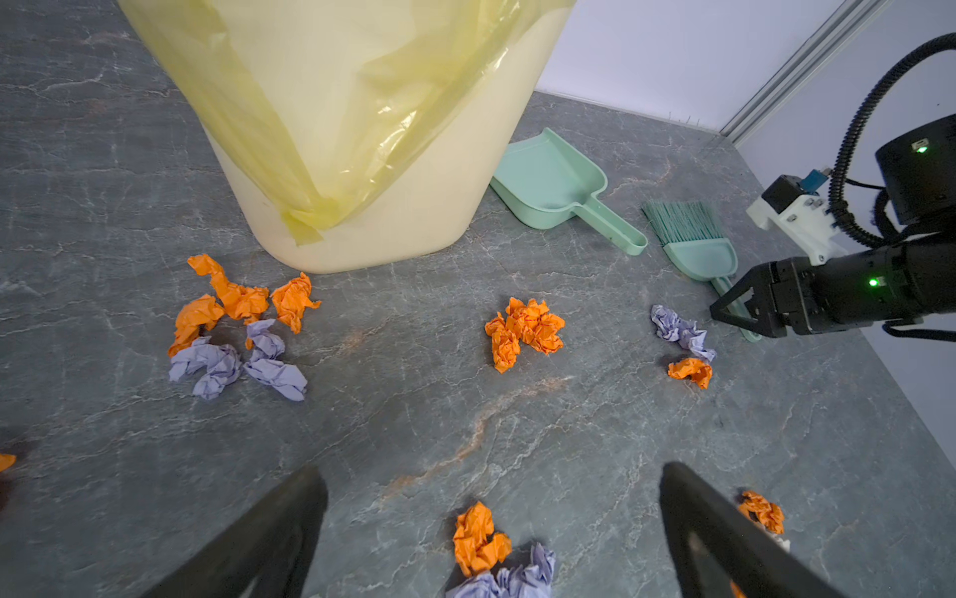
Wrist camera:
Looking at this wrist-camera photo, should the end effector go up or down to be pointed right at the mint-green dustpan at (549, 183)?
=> Up.
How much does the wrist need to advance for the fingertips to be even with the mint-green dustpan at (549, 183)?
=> 36.5 cm.
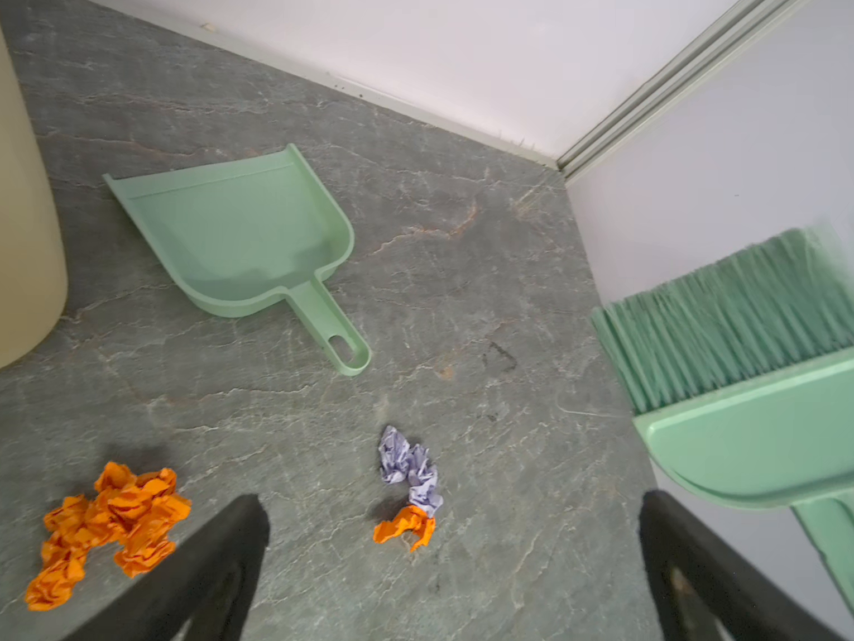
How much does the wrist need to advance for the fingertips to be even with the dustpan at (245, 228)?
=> 24.5 cm.
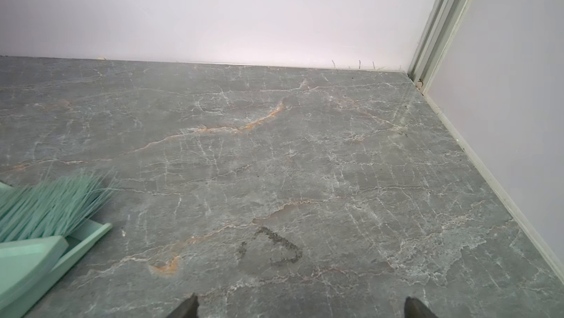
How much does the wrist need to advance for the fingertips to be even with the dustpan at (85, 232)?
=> 8.5 cm.
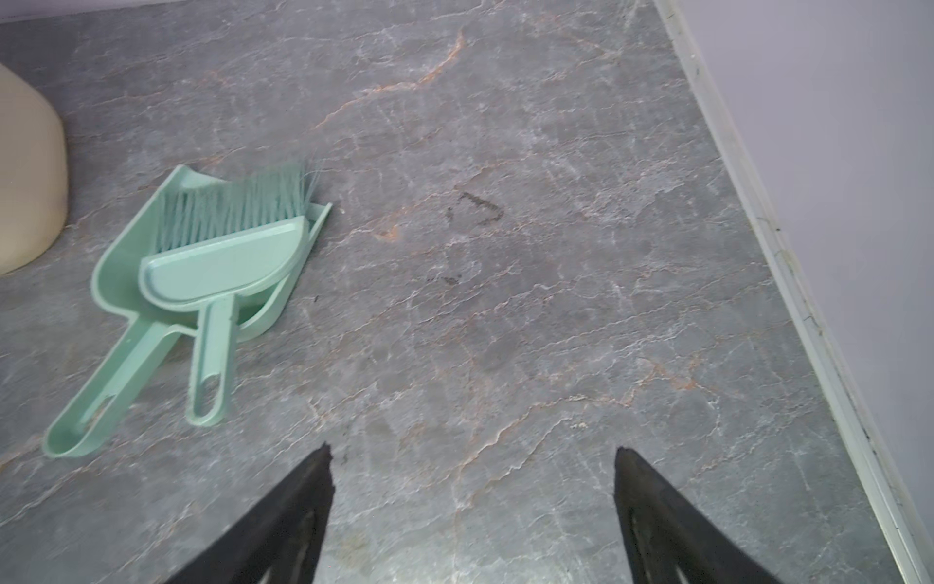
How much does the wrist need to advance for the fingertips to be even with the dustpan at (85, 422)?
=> 8.5 cm.
